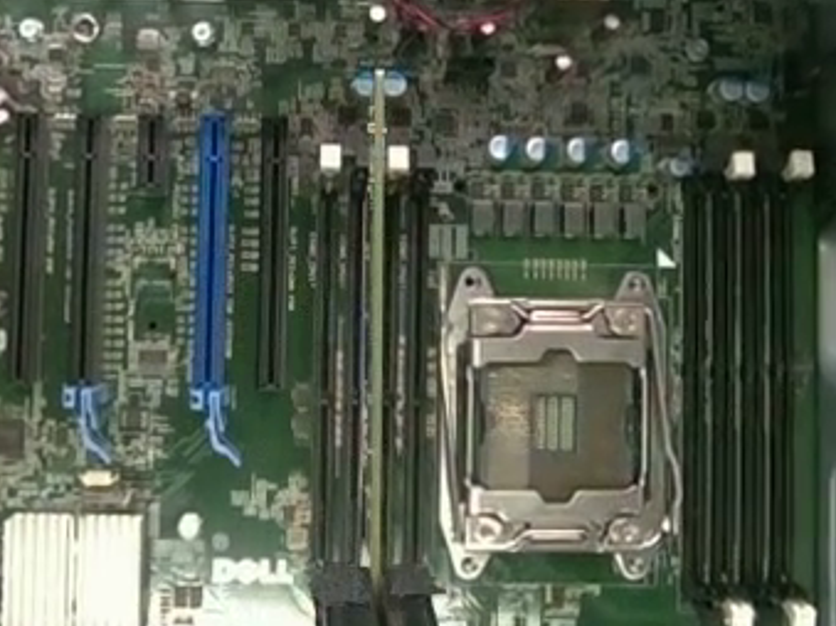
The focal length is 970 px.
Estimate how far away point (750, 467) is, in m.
0.325
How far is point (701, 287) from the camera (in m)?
0.329
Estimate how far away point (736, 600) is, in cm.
31.3
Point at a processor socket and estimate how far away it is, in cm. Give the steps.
Position in the image: (556, 437)
Edges: (558, 301), (558, 550)
Size in pixels = 550 - 301 = 249 px
Real size ~ 8.2 cm
Depth = focal length * real size / size in pixels = 970 * 8.2 / 249 = 31.9 cm
